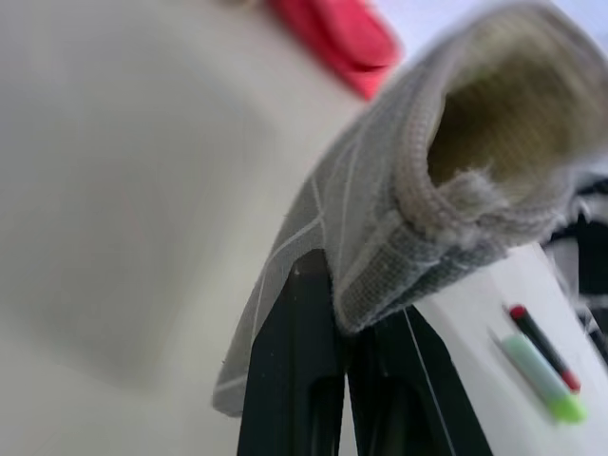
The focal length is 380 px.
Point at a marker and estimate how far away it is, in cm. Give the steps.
Pixel: (520, 315)
Endpoints: (513, 306), (577, 392)
Size in the image = sqrt((577 - 513)^2 + (392 - 306)^2) = 107 px
True size: about 10.4 cm
Depth = focal length * true size / size in the image = 380 * 10.4 / 107 = 36.9 cm
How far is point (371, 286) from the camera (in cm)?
6.2
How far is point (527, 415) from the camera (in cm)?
29.1
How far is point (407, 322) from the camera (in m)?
0.065
